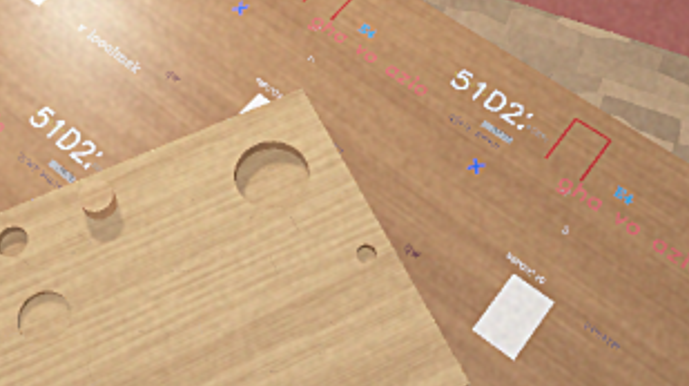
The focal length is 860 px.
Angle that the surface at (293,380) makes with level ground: 0 degrees
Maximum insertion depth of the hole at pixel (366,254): 4 mm
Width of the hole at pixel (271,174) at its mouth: 38 mm
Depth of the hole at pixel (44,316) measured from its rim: 4 mm
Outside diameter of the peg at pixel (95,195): 17 mm
